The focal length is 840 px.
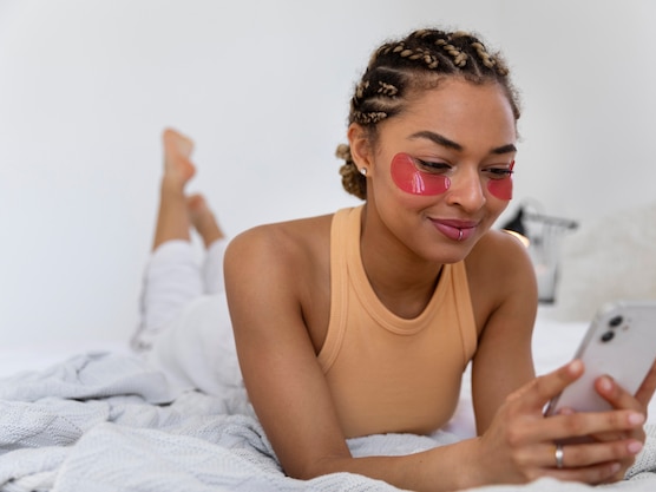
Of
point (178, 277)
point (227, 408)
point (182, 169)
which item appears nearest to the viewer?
point (227, 408)

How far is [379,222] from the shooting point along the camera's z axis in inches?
47.7

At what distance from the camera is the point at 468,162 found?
1.02 metres

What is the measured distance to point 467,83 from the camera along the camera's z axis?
1048 millimetres

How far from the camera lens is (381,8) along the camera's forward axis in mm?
3870

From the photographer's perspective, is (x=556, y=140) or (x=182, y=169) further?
(x=556, y=140)

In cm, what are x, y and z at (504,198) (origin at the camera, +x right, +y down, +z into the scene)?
(23, -6, 107)

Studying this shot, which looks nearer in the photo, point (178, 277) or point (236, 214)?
point (178, 277)

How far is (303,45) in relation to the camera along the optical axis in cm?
377

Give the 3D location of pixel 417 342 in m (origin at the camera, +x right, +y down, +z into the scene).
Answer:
(0.13, 0.14, 1.23)

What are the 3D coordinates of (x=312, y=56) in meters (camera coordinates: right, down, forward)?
(-0.07, -0.86, 3.79)

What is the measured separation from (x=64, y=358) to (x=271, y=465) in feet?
3.60

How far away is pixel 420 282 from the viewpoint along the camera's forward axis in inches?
48.6

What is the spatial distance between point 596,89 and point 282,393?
8.47ft

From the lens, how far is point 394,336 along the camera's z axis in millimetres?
1212

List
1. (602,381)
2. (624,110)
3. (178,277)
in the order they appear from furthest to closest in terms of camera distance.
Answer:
1. (624,110)
2. (178,277)
3. (602,381)

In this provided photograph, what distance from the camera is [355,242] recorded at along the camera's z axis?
1230mm

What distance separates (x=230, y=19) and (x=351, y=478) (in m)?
3.11

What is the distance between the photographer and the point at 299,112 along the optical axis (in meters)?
3.75

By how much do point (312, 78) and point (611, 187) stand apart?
1.42m

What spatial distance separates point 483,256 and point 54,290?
2.58 metres

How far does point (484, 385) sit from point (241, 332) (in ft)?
1.27
